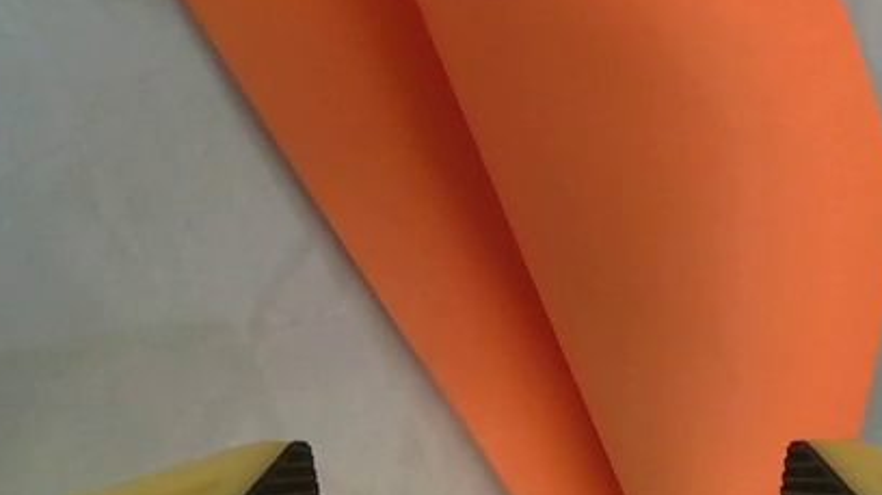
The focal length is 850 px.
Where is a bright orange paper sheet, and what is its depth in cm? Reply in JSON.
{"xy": [556, 65], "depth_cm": 11.5}
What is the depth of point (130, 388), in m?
0.110
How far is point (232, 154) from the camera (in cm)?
12.1
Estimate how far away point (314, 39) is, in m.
0.127
